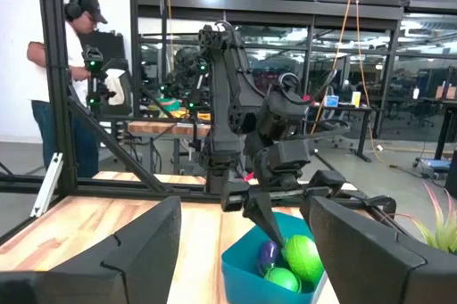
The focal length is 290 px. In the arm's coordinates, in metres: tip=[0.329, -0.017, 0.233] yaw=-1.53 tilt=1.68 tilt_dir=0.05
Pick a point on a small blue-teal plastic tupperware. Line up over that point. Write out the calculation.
Small blue-teal plastic tupperware: at (258, 297)
Going straight down, the gripper lands: below the image
Offset right in the image ~ 0.040 m
Offset up in the image ~ 0.200 m
Image right, in the arm's axes = (cos(yaw), sin(yaw)) = (cos(-1.53), sin(-1.53)) = (0.041, -0.999)
Image up, in the arm's axes = (-sin(yaw), cos(yaw)) = (0.999, 0.041)
Move = offset right * image right + offset up * image up = 0.040 * (0.041, -0.999) + 0.200 * (0.999, 0.041) = (0.201, -0.032) m
Target = tip + move = (0.329, -0.017) + (0.201, -0.032) = (0.530, -0.049) m
Length of the move = sqrt(0.201**2 + (-0.032)**2) = 0.204 m
Lined up before the move (within 0.02 m)? 0.204 >= 0.02, so no
